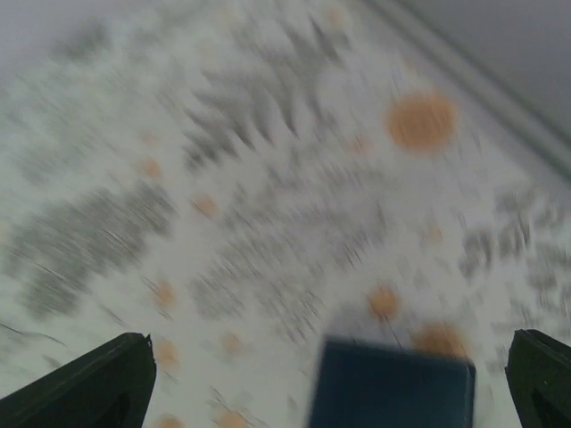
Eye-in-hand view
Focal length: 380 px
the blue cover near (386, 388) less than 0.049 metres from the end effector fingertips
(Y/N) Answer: N
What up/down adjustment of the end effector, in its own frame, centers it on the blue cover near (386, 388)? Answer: 0.085 metres down
